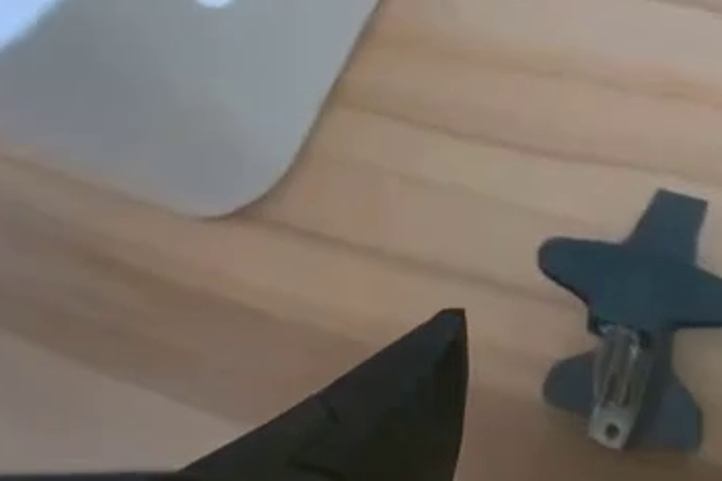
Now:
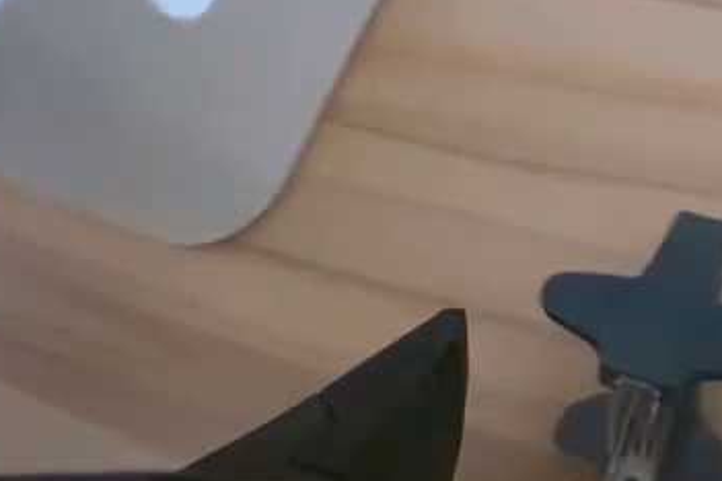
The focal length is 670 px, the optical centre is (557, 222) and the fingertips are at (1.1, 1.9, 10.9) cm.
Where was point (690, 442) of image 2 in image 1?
[666, 394]
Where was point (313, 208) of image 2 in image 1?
[321, 184]
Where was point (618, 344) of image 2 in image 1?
[605, 300]
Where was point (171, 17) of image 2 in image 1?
[203, 6]
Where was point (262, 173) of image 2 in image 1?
[272, 152]
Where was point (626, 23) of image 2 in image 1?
[612, 19]
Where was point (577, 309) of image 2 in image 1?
[569, 269]
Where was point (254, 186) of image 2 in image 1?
[264, 163]
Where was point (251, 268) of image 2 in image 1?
[263, 238]
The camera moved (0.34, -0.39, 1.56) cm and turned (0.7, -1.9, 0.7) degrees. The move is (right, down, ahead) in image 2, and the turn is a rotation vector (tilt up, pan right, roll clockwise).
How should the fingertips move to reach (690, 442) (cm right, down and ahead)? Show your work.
Same point in image 1: (666, 394)
Lens distortion: small
Corrected for the turn = (666, 394) rotated by (-0.7, 1.9, -0.7) degrees = (691, 402)
Parallax in y = 402 - 442 = -40 px
Pixels from centre = 402 - 222 = 180 px
Depth = (focal length × move down - pixels from centre × move ahead) / parallax = (670 × (-0.39) - 180 × 1.56) / (-40) = (-261.3 - 280.8) / (-40) = -542.1 / (-40) = 13.6 cm
Right of the camera = (x - centre x) × depth / focal length = (690 - 557) × 13.6 / 670 = 2.7 cm
Down from the camera = (y - centre y) × depth / focal length = (442 - 222) × 13.6 / 670 = 4.5 cm
From the fingertips = (right, down, depth) - fingertips = (2.7, 4.5, 13.6) - (1.1, 1.9, 10.9) = (1.6, 2.6, 2.7) cm
Between the fingers? no
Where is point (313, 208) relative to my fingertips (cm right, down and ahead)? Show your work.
Same point in image 1: (321, 184)
Lens distortion: small
Corrected for the turn = (321, 184) rotated by (-0.7, 1.9, -0.7) degrees = (345, 195)
Parallax in x = 345 - 313 = 32 px
Pixels from centre = 345 - 557 = -212 px
Depth = (focal length × move right - pixels from centre × move ahead) / parallax = (670 × 0.34 - (-212) × 1.56) / 32 = (227.8 - (-330.72)) / 32 = 558.52 / 32 = 17.5 cm
Right of the camera = (x - centre x) × depth / focal length = (313 - 557) × 17.5 / 670 = -6.4 cm
Down from the camera = (y - centre y) × depth / focal length = (208 - 222) × 17.5 / 670 = -0.4 cm
From the fingertips = (right, down, depth) - fingertips = (-6.4, -0.4, 17.5) - (1.1, 1.9, 10.9) = (-7.5, -2.3, 6.6) cm
Between the fingers? no
